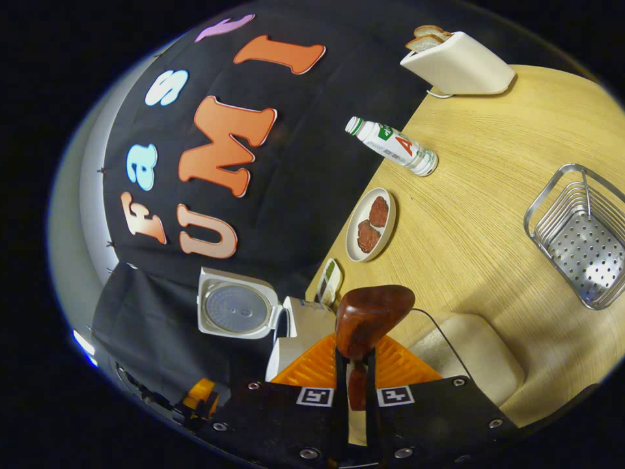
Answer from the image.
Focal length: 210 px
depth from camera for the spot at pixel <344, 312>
0.082 m.

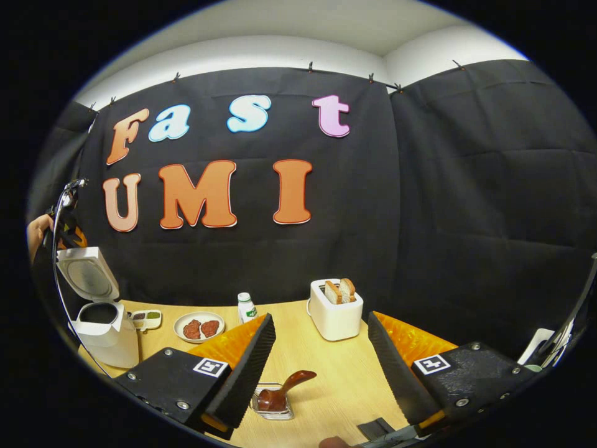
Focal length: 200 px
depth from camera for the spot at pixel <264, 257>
0.842 m.

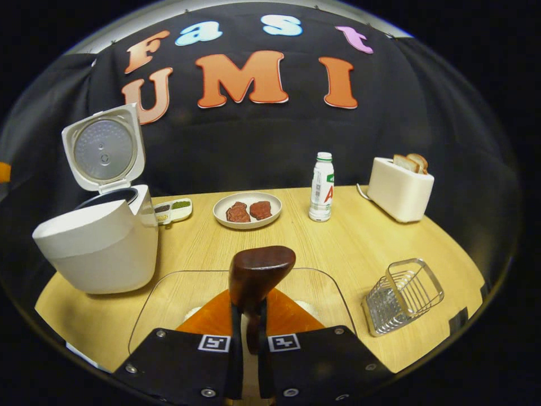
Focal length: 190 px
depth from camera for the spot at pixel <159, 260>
0.326 m.

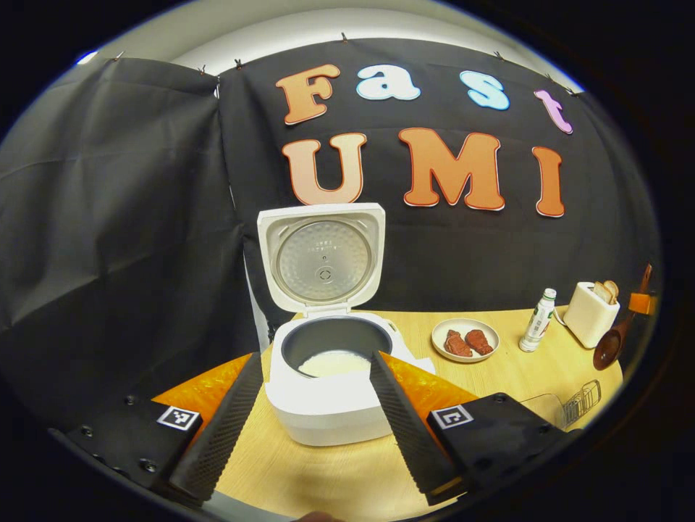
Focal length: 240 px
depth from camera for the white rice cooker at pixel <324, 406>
0.223 m.

